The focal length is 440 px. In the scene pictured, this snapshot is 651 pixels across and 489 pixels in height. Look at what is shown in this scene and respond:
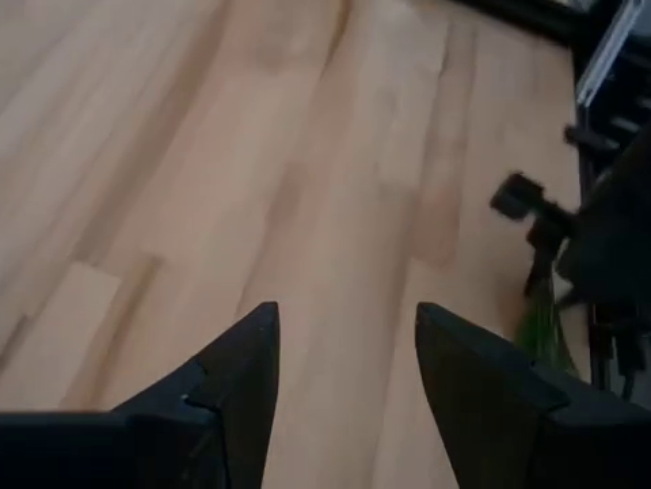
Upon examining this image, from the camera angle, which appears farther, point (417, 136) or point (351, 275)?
point (417, 136)

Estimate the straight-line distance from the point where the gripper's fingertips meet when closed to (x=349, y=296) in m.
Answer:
0.28

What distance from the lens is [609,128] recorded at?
2.366ft

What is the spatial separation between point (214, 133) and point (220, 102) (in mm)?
41

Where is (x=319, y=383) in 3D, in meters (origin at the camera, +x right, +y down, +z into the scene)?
(-0.005, 0.111, 0.349)

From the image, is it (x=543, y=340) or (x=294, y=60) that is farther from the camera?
(x=294, y=60)

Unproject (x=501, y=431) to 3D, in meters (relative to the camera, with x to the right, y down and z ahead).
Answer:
(0.027, 0.029, 0.069)

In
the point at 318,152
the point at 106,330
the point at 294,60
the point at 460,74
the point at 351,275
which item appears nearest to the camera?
the point at 106,330

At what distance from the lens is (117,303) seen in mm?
333

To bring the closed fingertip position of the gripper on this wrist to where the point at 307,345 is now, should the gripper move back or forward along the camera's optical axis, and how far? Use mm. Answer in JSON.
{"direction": "forward", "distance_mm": 250}

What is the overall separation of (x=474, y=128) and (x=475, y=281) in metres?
0.20

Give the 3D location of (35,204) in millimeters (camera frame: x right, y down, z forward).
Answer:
(-237, -33, 349)

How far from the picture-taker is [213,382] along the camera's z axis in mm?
65

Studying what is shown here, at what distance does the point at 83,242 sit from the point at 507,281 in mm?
392

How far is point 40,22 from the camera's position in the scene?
0.43 metres

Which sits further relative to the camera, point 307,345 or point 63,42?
point 63,42

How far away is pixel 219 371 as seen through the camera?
69mm

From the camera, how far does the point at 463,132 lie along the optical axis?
0.52 metres

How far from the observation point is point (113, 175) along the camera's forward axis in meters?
0.38

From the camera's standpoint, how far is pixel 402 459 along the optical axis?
0.34m

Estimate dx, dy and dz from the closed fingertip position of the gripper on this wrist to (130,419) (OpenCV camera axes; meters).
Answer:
(-0.022, -0.006, -0.075)

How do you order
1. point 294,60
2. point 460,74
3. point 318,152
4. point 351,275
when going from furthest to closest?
point 460,74 > point 294,60 > point 318,152 > point 351,275

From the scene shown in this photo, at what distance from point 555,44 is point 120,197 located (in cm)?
64.3

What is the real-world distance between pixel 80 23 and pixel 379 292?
1.339ft

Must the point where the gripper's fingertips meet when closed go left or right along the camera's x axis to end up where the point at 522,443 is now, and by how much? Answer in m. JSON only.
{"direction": "right", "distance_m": 0.022}

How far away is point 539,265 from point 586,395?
38.8 cm

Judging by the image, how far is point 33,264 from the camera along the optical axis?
1.079 feet
